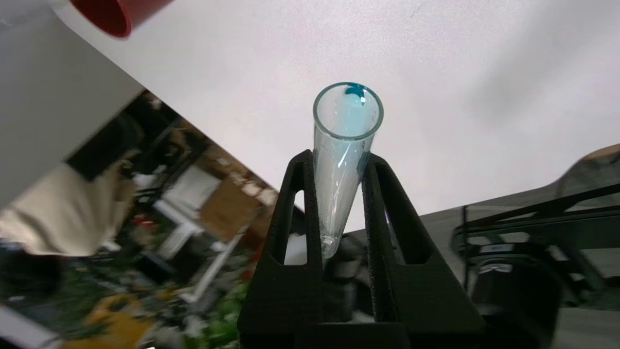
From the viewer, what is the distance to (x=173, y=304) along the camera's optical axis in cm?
265.3

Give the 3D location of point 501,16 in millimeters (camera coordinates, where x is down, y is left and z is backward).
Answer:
(-102, -124, -213)

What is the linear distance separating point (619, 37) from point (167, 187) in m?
2.574

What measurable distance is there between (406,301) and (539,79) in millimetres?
231

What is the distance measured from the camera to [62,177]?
1.245 meters

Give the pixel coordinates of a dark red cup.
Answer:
[118,6]

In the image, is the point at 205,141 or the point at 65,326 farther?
the point at 65,326

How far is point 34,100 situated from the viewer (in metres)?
0.625

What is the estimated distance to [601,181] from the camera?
31.7 cm

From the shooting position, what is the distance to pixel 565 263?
1.177ft

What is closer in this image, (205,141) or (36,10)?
(36,10)

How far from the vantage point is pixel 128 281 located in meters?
2.520

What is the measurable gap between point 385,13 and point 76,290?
3.791 meters

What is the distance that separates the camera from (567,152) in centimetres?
26.1

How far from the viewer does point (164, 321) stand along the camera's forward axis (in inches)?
102.93

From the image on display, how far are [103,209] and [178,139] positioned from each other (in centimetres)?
128.8

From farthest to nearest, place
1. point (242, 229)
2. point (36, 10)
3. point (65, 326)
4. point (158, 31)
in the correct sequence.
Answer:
point (65, 326) → point (242, 229) → point (36, 10) → point (158, 31)

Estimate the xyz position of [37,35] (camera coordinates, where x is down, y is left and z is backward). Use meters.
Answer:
(-0.228, 0.447, -0.541)
